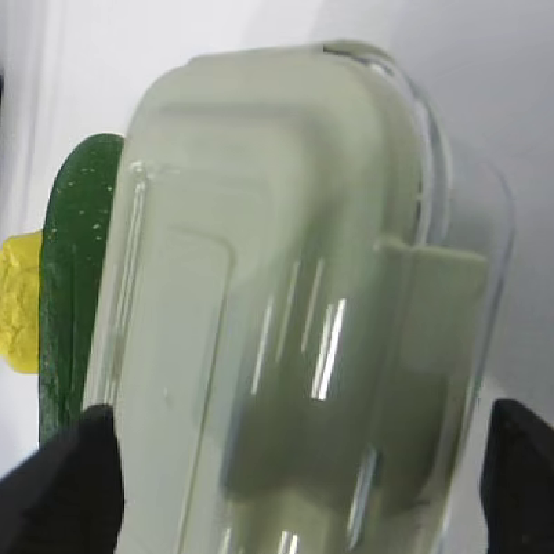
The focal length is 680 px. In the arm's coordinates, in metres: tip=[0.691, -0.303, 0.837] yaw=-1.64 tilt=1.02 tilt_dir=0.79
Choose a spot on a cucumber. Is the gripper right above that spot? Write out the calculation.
Cucumber: at (78, 213)
Where the gripper would land: (297, 448)
Offset right in the picture ≈ -0.146 m
Offset up in the picture ≈ 0.082 m
Picture right, in the arm's axes = (cos(yaw), sin(yaw)) = (cos(-1.64), sin(-1.64)) = (-0.069, -0.998)
Picture up, in the arm's axes = (-sin(yaw), cos(yaw)) = (0.998, -0.069)
Move = offset right * picture right + offset up * picture up = -0.146 * (-0.069, -0.998) + 0.082 * (0.998, -0.069) = (0.092, 0.140) m
Target = tip + move = (0.691, -0.303) + (0.092, 0.140) = (0.783, -0.163) m
Distance to move = sqrt(0.092^2 + 0.140^2) = 0.168 m
Lined up (within 0.02 m)? 0.168 >= 0.02, so no
